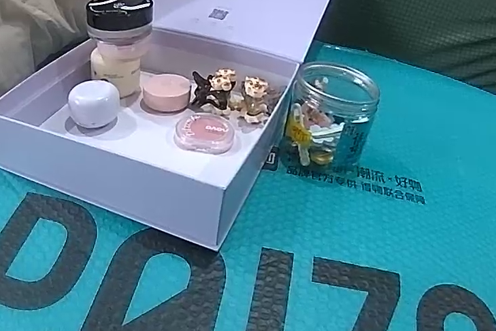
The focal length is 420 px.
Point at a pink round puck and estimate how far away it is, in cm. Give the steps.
Location: (203, 132)
Endpoints: (175, 128), (234, 137)
Apparent size = √((234 − 175)² + (137 − 128)²) = 60 px
True size ≈ 5.4 cm
Distance = focal length × true size / apparent size = 420 × 5.4 / 60 = 37.8 cm
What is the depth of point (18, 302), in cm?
26.1
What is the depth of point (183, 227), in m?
0.299
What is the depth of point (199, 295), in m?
0.281
